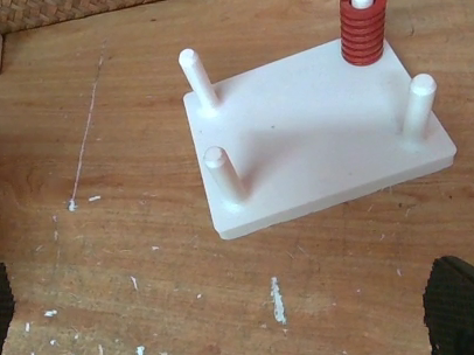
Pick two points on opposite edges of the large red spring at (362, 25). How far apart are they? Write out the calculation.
Physical size ≈ 2.8 cm
Opposite edges: (341, 25), (384, 25)
Size in pixels = 384 - 341 = 43 px
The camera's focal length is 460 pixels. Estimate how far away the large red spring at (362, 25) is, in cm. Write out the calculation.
Distance = focal length · physical size / size in pixels = 460 · 2.8 / 43 = 30.0 cm
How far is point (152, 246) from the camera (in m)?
0.314
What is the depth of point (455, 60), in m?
0.329
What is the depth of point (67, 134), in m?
0.392
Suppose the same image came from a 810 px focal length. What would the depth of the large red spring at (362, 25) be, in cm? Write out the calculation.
Distance = focal length · physical size / size in pixels = 810 · 2.8 / 43 = 52.7 cm
